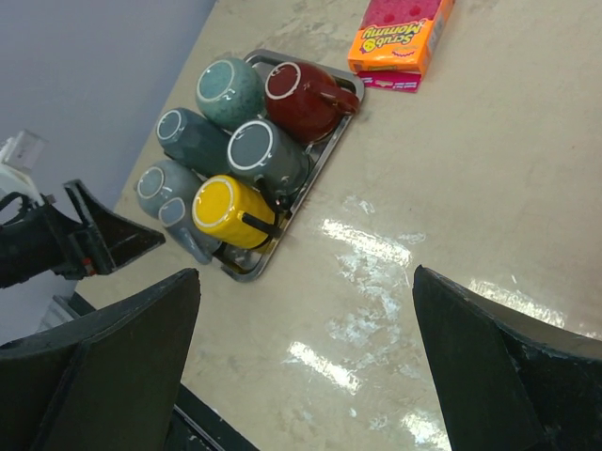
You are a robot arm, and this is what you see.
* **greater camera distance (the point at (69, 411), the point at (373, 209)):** The point at (373, 209).
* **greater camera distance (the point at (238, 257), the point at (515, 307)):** The point at (238, 257).
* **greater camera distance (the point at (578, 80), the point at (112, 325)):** The point at (578, 80).
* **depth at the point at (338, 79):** 55 cm.
